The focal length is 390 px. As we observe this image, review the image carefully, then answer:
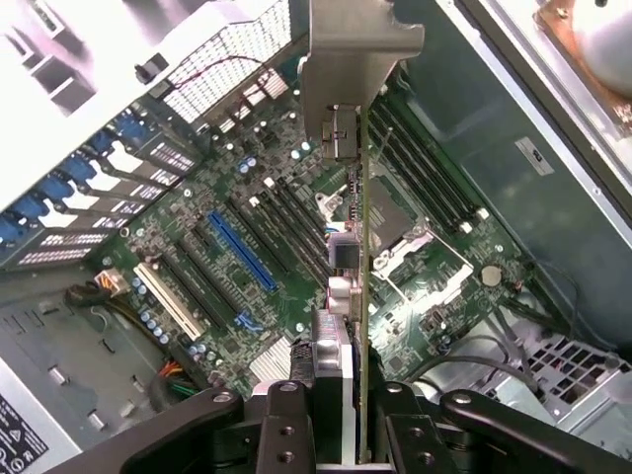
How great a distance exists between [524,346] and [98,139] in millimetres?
414

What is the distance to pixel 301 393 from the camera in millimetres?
104

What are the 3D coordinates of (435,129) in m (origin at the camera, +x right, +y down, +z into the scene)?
(0.111, -0.103, 0.357)

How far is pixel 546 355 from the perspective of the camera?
0.368m

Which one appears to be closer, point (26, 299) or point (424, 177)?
point (26, 299)

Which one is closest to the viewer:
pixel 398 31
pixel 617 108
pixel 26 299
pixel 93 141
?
pixel 398 31

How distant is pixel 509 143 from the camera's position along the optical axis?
0.876 ft

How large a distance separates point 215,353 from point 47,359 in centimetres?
14.5

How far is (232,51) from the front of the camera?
0.273 metres

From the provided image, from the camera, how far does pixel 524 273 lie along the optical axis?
14.64 inches

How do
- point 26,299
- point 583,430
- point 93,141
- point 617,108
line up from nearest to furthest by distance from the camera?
point 93,141 < point 26,299 < point 583,430 < point 617,108

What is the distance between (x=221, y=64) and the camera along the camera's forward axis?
10.96 inches

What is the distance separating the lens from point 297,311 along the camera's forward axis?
36.8cm

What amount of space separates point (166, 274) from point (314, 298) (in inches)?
5.57

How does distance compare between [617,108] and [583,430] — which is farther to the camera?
[617,108]

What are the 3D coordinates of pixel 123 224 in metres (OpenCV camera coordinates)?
(-0.178, -0.016, 0.359)

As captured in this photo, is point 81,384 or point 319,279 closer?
point 81,384

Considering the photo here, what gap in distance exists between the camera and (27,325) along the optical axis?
0.837ft

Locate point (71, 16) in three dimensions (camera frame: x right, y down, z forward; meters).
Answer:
(-0.236, -0.219, 0.373)

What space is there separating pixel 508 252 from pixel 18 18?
0.520 metres

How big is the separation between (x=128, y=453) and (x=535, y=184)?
28.9 cm

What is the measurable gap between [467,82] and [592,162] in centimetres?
9.0

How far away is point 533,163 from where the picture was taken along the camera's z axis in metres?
0.258
